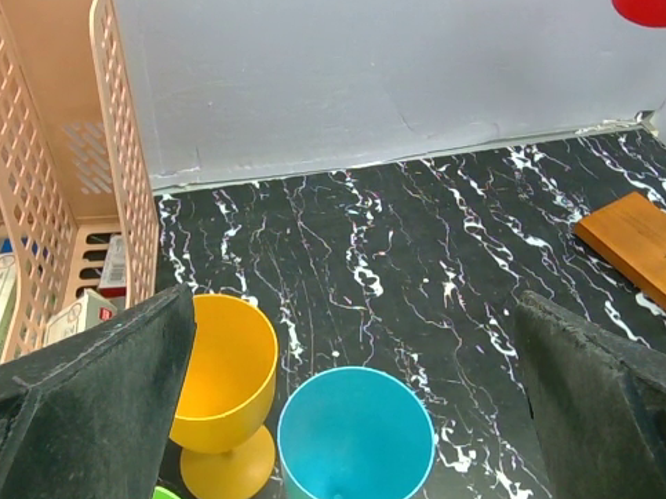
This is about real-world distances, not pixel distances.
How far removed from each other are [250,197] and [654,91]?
0.67m

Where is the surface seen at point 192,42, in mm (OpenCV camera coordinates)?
(-145, -215, 559)

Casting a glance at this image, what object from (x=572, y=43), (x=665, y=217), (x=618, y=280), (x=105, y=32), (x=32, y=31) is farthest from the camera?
(x=572, y=43)

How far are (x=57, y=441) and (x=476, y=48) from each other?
68.7cm

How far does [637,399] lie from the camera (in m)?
0.08

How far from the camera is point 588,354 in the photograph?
0.322 feet

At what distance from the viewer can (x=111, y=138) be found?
1.309 feet

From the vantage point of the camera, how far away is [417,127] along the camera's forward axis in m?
0.73

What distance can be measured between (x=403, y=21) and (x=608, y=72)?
36.5cm

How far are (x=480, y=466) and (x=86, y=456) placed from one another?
0.42m

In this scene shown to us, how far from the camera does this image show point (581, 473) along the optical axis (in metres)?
0.10

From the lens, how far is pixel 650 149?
78.8 cm

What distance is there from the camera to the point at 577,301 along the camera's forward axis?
0.58m

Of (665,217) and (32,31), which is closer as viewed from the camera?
(32,31)

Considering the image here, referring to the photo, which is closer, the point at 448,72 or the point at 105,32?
the point at 105,32

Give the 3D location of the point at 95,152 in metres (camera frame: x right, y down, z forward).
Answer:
(-0.226, -0.093, 0.523)

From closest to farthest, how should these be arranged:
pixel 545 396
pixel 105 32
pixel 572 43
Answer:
pixel 545 396, pixel 105 32, pixel 572 43

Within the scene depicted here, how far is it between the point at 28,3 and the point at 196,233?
268 millimetres

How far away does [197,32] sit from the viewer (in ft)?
1.82

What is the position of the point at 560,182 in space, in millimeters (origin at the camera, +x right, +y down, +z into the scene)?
(310, -91, 718)

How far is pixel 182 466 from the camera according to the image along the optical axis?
1.418 feet

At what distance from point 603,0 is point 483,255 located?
1.259 feet

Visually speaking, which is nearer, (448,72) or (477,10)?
(477,10)
